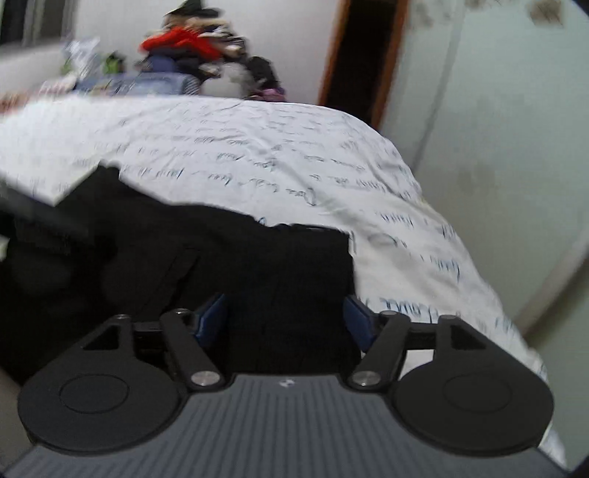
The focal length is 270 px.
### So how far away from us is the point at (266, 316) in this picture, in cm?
The point at (266, 316) sits about 13.3 cm away.

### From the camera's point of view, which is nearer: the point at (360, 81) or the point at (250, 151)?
The point at (250, 151) is nearer the lens.

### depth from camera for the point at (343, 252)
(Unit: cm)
Maybe 19.2 cm.

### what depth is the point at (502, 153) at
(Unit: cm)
Approximately 45.0 cm.

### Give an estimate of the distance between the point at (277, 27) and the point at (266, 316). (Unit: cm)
That's roughly 284.5 cm.

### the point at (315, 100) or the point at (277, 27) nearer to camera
Closer: the point at (277, 27)

